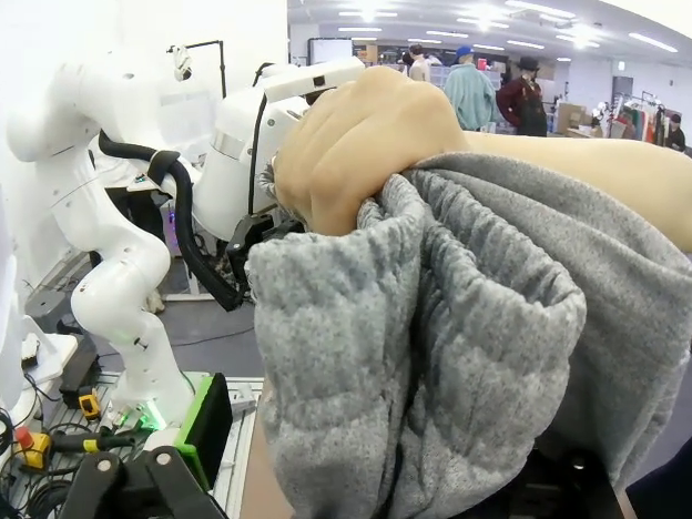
From the camera's point of view, which is nearer: pixel (110, 308) or pixel (383, 52)? Answer: Pixel (110, 308).
If I'm looking through this camera, how far away is pixel (647, 135)? Answer: 3.54m.
From where the camera sits, does pixel (509, 49) lie nearer than pixel (60, 264)? (yes/no) Answer: No.
In this photo, does pixel (664, 135) lie less than 2m from the point the shot was taken from? (yes/no) Answer: No.
Tell me the distance from the camera to pixel (52, 257). Answer: 2.62m.
